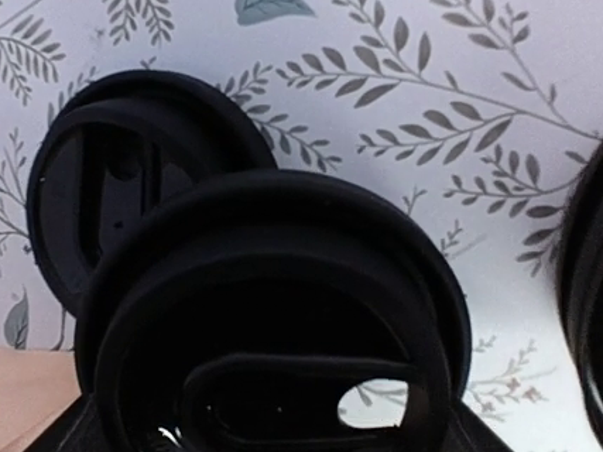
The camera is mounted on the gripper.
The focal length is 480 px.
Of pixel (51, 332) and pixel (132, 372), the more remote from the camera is pixel (51, 332).
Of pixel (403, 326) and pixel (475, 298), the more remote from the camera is pixel (475, 298).
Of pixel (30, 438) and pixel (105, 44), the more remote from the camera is pixel (105, 44).
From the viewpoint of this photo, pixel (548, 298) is 12 cm away.
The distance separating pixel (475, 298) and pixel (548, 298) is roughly 2 cm.
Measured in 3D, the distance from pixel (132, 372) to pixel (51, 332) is 10 cm.
